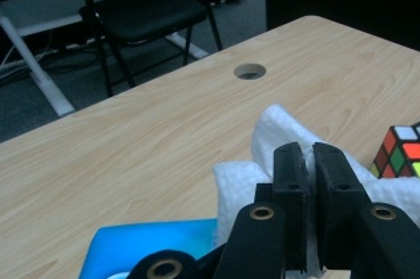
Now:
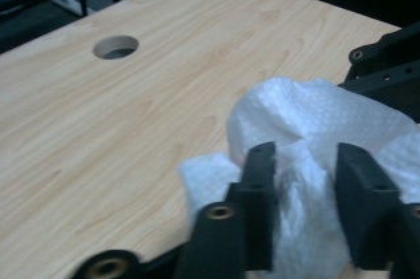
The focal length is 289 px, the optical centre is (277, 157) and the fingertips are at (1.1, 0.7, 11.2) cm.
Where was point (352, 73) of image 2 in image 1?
out of view
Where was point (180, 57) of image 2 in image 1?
[298, 82]
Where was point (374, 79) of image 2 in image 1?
out of view
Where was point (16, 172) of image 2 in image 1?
[192, 147]
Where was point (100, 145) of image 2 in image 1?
[246, 137]
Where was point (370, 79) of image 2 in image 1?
out of view
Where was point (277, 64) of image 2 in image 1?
[374, 94]
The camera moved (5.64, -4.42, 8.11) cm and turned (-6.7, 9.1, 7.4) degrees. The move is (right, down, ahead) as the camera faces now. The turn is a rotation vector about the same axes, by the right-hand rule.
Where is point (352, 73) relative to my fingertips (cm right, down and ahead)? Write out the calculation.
Same point in image 1: out of view, so can't triangulate
Estimated depth: about 15.7 cm
Right of the camera = (x - centre x) * depth / focal length = (352 - 277) * 15.7 / 289 = 4.1 cm
Down from the camera = (y - centre y) * depth / focal length = (73 - 157) * 15.7 / 289 = -4.6 cm
Offset = (right, down, depth) - fingertips = (4.1, -4.6, 15.7) - (1.1, 0.7, 11.2) = (3.0, -5.3, 4.5) cm
Is that point where the fingertips would close? no
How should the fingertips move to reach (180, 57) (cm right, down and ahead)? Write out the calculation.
Same point in image 1: (298, 82)
Lens distortion: small
Without the rotation = (298, 82) rotated by (6.7, -9.1, -7.4) degrees = (239, 45)
Disparity in x = 239 - 180 = 59 px
Pixels from centre = 239 - 277 = -38 px
Depth = (focal length * move right - pixels from centre * move ahead) / disparity = (289 * 5.64 - (-38) * 8.11) / 59 = (1629.96 - (-308.18)) / 59 = 1938.14 / 59 = 32.8 cm
Right of the camera: about -11.2 cm
Down from the camera: about -11.5 cm
Offset = (right, down, depth) - fingertips = (-11.2, -11.5, 32.8) - (1.1, 0.7, 11.2) = (-12.3, -12.2, 21.6) cm
Is that point where the fingertips would close? no
